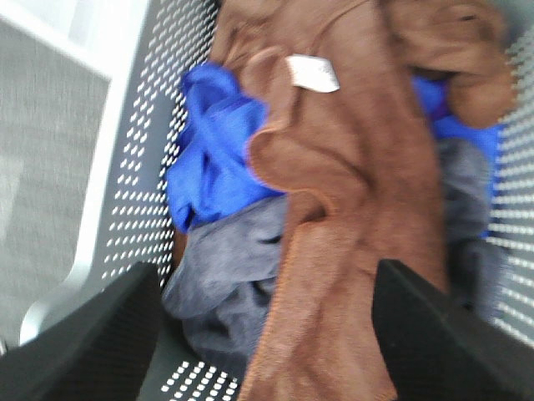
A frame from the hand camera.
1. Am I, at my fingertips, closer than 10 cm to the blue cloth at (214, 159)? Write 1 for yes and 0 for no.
0
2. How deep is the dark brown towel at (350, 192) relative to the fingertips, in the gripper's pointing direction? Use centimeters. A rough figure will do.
14 cm.
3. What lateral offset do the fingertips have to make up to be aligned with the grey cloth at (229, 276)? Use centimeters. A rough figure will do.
2 cm left, roughly.
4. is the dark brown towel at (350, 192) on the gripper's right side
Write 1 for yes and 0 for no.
1
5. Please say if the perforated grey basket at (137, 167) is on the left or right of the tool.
Left, that's it.
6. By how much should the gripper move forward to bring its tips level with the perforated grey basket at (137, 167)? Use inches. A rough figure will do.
7 in more.
